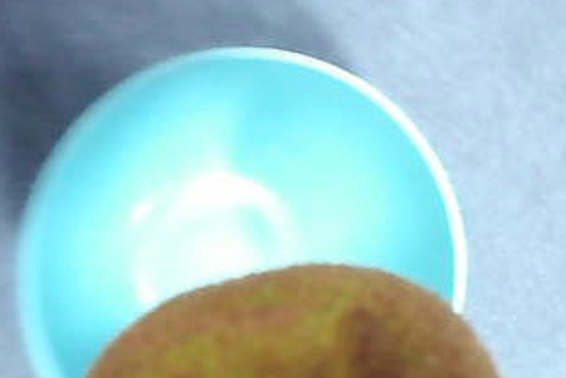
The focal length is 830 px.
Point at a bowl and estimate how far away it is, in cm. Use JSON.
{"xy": [121, 225], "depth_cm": 26.7}
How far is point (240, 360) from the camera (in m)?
0.084
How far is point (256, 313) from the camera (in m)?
0.089
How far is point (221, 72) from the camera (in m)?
0.234
